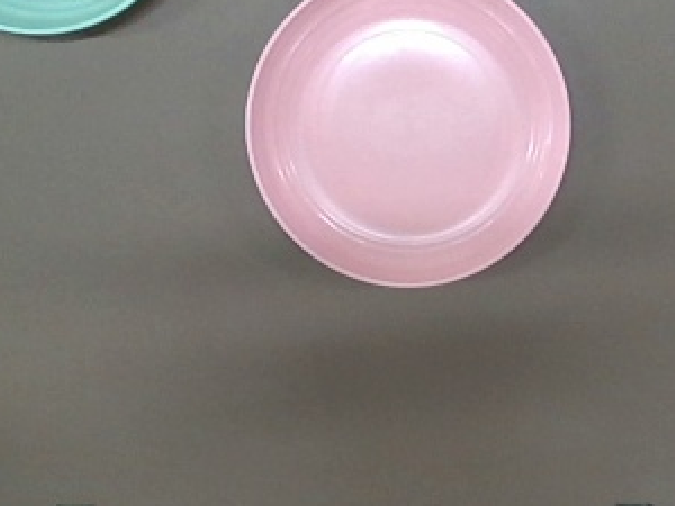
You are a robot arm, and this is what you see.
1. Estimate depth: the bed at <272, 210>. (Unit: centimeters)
no bed visible
2. What is the distance between the camera and the pink plate at <410, 122>, in centimeters?
~54.5 centimetres
3. I need to know which is nearer the camera, the point at <50, 450> or the point at <399, 91>.
the point at <399, 91>
